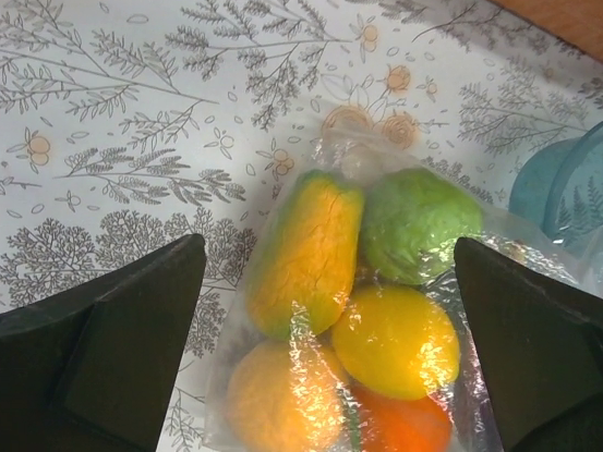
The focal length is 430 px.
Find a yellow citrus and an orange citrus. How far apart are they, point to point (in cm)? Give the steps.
Yellow citrus: at (393, 338), depth: about 24.2 cm
Orange citrus: at (396, 425), depth: about 27.1 cm
Offset across the image: about 6.6 cm
Depth offset = 27.1 - 24.2 = 2.9 cm
Straight-line distance = sqrt(offset across the image^2 + depth offset^2) = sqrt(6.6^2 + 2.9^2) = 7.2 cm
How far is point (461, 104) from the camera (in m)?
0.337
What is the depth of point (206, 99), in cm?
27.2
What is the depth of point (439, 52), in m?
0.322
